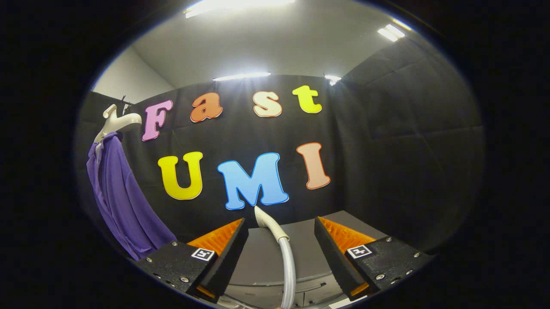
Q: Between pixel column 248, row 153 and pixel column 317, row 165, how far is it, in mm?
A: 405 millimetres
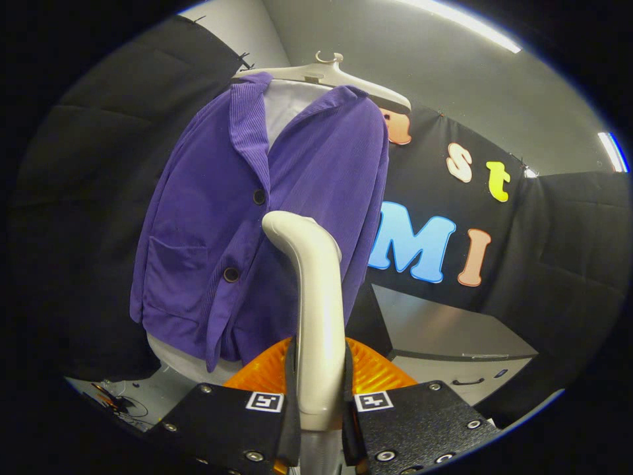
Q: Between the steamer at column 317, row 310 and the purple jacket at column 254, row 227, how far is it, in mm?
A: 177 millimetres
